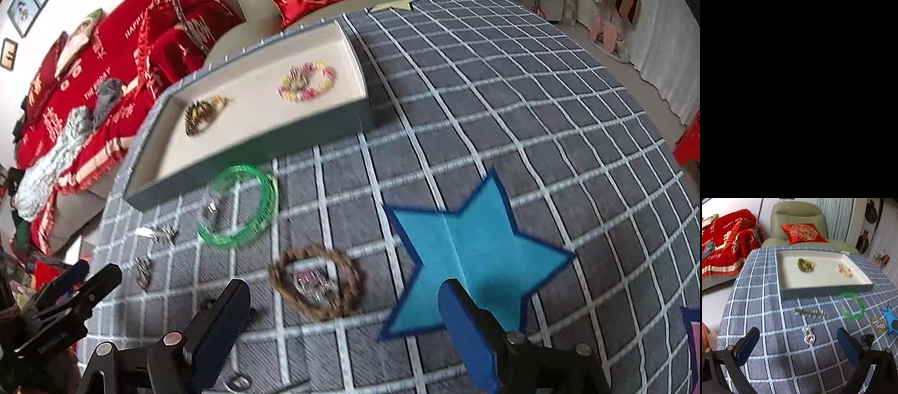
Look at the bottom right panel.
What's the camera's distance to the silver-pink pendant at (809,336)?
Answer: The camera is 6 inches from the silver-pink pendant at (809,336).
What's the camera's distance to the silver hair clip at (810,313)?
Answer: Maybe 7 inches.
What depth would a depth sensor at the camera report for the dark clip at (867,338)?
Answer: It's roughly 5 inches from the lens.
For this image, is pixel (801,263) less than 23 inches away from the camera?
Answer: yep
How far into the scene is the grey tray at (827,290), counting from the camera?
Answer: Depth: 8 inches.
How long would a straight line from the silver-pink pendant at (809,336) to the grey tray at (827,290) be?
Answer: 4 inches
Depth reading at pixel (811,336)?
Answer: 6 inches or so.
